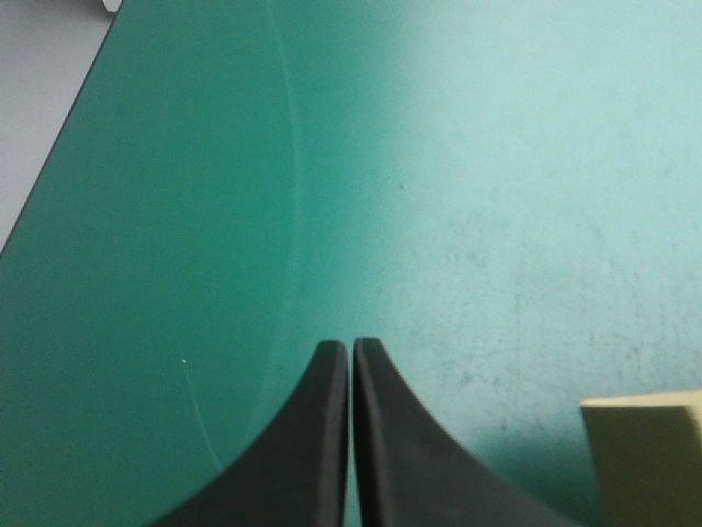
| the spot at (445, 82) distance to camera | 43.1 cm |
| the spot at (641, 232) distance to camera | 38.5 cm |
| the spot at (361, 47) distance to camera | 44.2 cm |
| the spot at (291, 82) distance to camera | 42.4 cm |
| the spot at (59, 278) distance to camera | 35.4 cm |
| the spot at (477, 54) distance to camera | 44.4 cm |
